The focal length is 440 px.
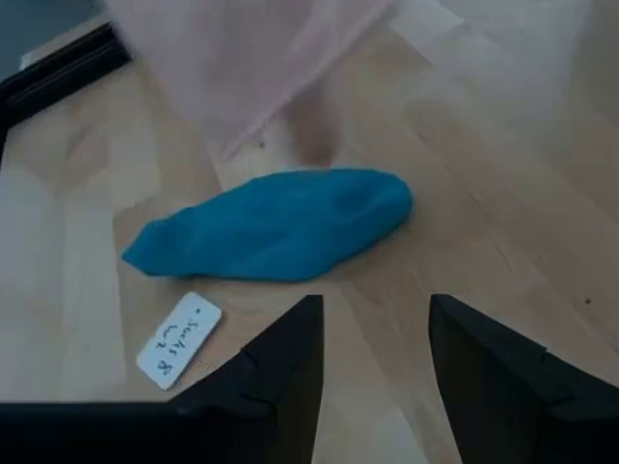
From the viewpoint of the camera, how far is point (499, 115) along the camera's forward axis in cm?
27.2

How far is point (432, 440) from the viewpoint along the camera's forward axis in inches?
7.36

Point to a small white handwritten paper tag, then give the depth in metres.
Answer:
[178,339], 0.263 metres

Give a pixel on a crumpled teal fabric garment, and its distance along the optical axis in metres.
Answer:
(269, 224), 0.265 metres

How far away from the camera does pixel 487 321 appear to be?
8.8 centimetres

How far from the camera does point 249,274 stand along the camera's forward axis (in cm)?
26.5

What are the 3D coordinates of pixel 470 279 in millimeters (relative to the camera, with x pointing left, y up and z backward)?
(-81, -24, -219)

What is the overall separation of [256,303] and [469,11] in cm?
27.8

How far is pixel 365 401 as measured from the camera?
20.5 cm

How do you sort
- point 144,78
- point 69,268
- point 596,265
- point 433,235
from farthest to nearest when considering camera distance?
point 144,78 → point 69,268 → point 433,235 → point 596,265

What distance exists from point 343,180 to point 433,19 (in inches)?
7.31

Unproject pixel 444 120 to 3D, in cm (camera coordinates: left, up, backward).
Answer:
(-8.8, 7.2, -28.6)

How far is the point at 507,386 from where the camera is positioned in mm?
66

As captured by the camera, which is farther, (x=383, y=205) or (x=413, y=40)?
(x=413, y=40)

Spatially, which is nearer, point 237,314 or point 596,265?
point 596,265

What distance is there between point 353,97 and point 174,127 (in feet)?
0.54

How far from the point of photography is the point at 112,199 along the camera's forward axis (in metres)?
0.37

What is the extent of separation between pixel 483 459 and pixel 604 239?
0.572 feet

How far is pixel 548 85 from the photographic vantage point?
0.27 metres
